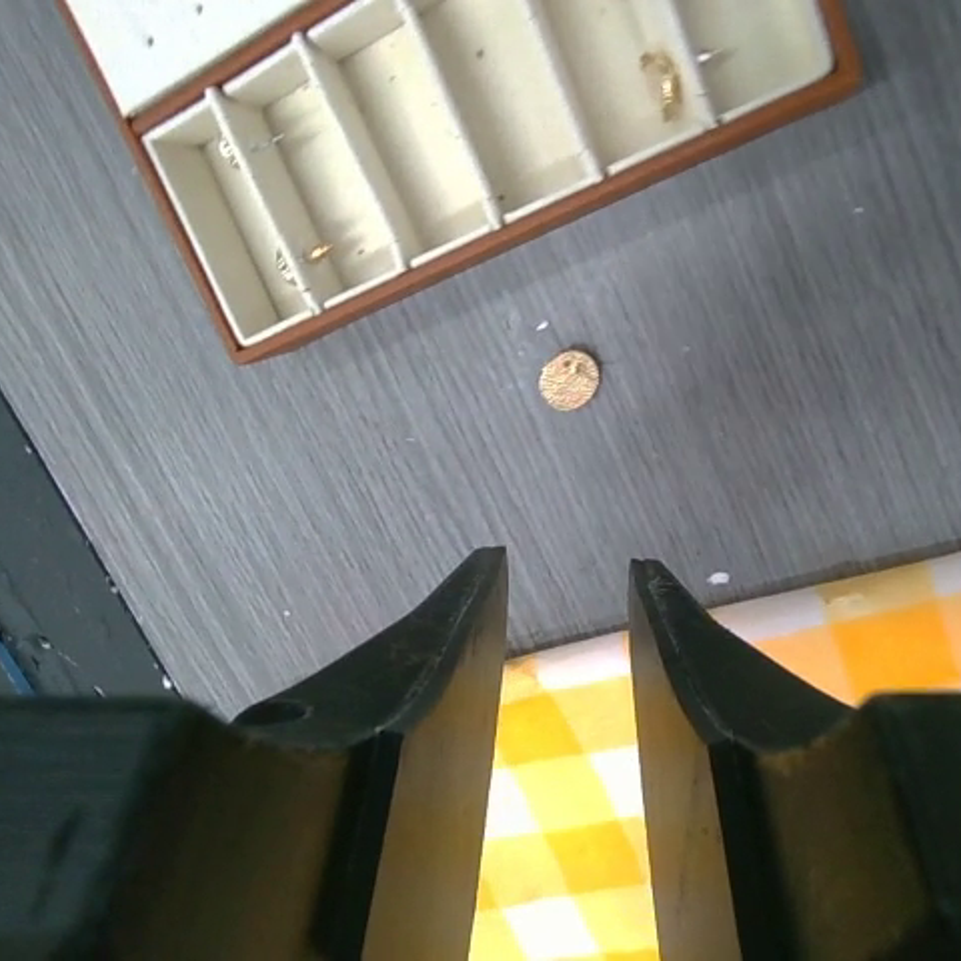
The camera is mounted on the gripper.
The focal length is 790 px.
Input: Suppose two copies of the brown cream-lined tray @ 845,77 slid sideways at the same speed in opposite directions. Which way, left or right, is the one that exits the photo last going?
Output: left
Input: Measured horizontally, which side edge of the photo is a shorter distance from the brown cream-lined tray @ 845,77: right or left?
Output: right
